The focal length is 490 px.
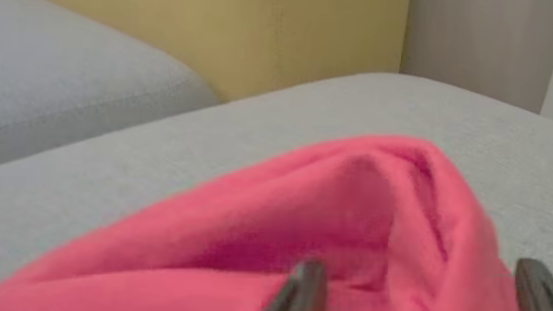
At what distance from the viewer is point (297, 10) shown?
63.7 centimetres

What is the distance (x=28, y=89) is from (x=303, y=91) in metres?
0.26

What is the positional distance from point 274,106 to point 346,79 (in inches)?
5.19

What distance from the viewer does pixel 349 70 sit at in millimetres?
697

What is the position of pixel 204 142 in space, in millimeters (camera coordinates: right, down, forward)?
(-51, -8, 395)

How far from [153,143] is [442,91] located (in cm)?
30.0

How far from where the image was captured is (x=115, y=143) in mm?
405

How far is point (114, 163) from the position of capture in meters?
0.37

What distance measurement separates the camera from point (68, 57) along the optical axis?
649mm

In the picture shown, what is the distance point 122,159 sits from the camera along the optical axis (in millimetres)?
373

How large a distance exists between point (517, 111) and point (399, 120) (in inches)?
6.02

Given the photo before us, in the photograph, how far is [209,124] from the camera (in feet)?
1.42

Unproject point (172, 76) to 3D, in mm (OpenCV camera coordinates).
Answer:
(-118, -92, 664)

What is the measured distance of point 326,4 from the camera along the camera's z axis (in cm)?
64.6

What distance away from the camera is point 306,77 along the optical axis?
2.208ft

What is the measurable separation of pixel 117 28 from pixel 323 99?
0.44m

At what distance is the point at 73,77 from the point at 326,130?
308 millimetres

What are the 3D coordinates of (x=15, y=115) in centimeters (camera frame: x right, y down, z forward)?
(-22.9, -3.2, 52.7)
